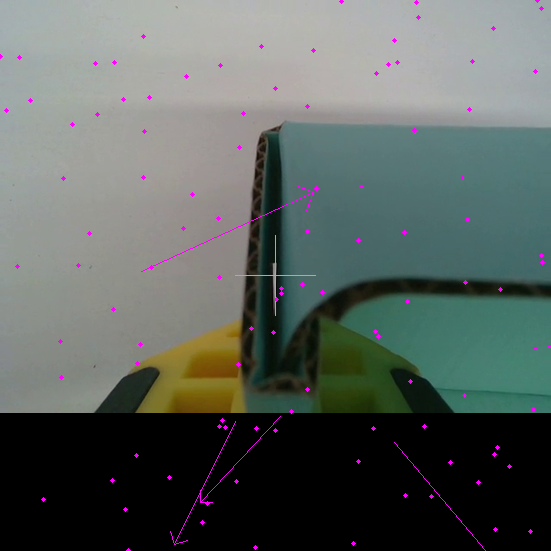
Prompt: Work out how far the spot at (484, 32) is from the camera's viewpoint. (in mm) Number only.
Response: 303

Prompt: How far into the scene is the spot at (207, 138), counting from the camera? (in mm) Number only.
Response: 211

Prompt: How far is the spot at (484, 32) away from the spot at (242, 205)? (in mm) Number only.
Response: 283

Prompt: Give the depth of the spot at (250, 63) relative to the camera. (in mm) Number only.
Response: 241

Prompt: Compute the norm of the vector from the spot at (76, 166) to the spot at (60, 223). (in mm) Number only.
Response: 34

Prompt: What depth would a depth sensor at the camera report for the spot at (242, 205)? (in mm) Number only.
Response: 197

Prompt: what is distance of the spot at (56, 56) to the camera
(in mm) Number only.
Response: 215

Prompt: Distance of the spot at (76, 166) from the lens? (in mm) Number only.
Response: 189

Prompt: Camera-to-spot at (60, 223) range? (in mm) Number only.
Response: 176

